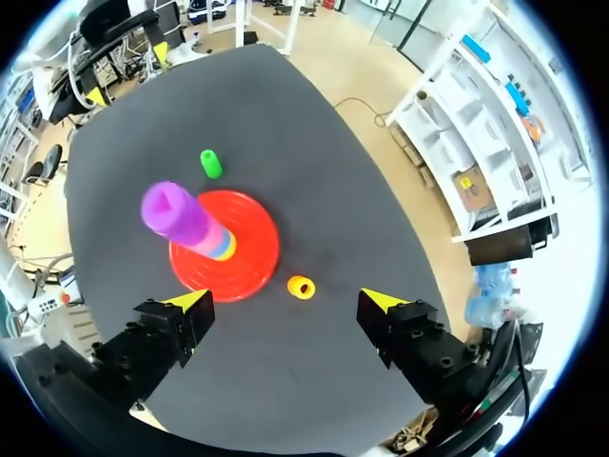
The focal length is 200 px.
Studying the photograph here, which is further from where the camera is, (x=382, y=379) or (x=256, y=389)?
(x=382, y=379)

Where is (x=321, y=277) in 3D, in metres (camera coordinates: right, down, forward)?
(0.045, 0.088, 0.310)

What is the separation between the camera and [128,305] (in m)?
0.244

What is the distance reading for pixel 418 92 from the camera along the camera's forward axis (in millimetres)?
928

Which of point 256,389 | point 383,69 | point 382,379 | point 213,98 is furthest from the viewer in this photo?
point 383,69

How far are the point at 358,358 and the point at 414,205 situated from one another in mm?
1234

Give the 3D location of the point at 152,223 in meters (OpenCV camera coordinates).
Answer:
(-0.080, 0.001, 0.095)

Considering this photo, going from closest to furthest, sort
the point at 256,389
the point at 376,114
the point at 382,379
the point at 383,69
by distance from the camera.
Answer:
the point at 256,389 < the point at 382,379 < the point at 376,114 < the point at 383,69

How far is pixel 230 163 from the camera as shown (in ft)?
1.085

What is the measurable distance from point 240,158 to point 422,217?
133.2 cm

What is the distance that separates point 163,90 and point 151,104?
49 mm

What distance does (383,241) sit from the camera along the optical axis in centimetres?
34.1

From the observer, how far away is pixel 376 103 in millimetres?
1392

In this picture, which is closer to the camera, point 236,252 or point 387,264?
point 236,252

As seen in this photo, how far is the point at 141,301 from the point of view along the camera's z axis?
25.1 cm

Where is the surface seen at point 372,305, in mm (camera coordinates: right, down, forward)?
(40, 41, 89)

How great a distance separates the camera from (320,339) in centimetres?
28.6

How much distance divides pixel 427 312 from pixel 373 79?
2153mm

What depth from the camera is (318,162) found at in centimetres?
35.6

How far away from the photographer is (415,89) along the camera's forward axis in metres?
0.931

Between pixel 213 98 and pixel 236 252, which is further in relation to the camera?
pixel 213 98

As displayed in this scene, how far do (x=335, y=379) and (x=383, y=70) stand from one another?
2.513 meters

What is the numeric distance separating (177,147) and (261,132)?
0.547 ft
